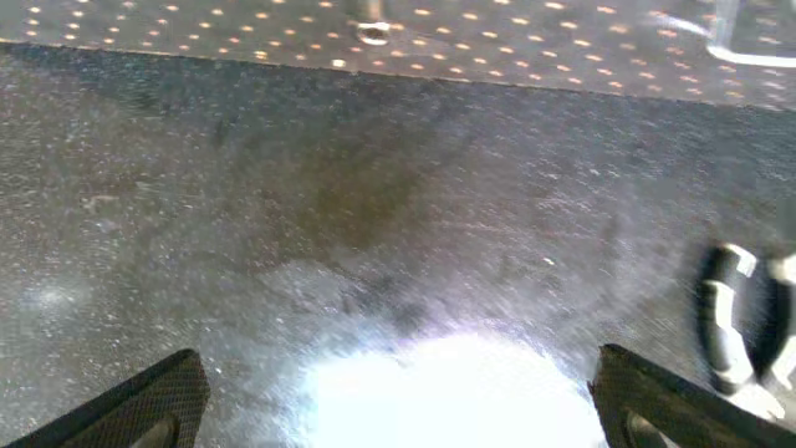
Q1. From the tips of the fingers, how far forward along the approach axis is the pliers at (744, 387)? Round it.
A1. Approx. 11 centimetres.

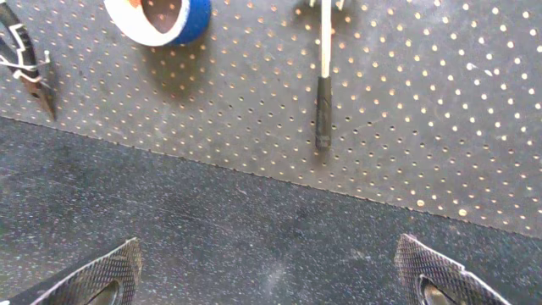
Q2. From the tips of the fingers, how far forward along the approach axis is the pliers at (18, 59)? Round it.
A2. Approx. 28 centimetres.

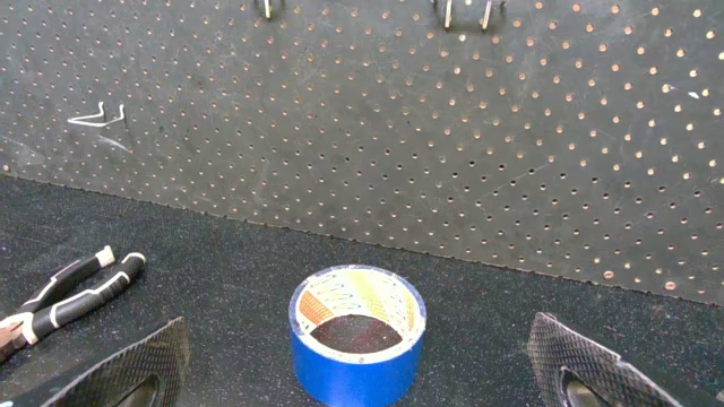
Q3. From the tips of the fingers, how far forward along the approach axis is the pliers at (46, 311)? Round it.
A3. Approx. 13 centimetres.

